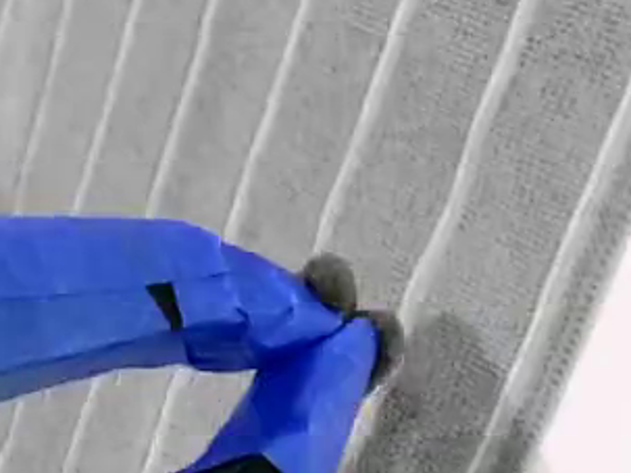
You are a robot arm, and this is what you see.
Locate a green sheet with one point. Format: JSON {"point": null}
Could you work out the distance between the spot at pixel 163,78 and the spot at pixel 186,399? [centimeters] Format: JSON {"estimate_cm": 7.1}
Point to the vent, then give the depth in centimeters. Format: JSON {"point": null, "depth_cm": null}
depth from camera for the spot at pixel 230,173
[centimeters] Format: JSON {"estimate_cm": 20.1}
